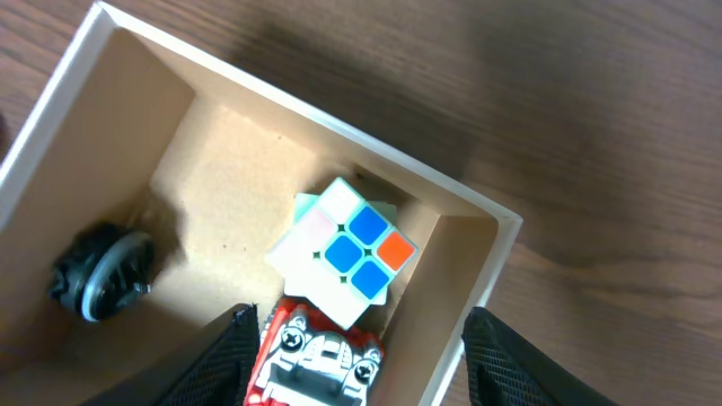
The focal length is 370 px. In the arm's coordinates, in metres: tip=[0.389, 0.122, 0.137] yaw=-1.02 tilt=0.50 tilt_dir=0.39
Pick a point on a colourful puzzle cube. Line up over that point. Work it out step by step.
Colourful puzzle cube: at (342, 253)
Where the gripper would land: (342, 283)
Error right in the image ≈ -0.001 m
Error up in the image ≈ 0.016 m
Image right, in the arm's axes = (cos(yaw), sin(yaw)) = (cos(-1.02), sin(-1.02)) = (0.523, -0.852)
Image up, in the arm's axes = (-sin(yaw), cos(yaw)) = (0.852, 0.523)
Move = error right × image right + error up × image up = -0.001 × (0.523, -0.852) + 0.016 × (0.852, 0.523) = (0.013, 0.009) m
Goal = tip + move = (0.389, 0.122) + (0.013, 0.009) = (0.402, 0.131) m
Length of the move = √(0.013² + 0.009²) = 0.016 m
Lined up before moving (within 0.02 m)? 0.016 < 0.02, so yes
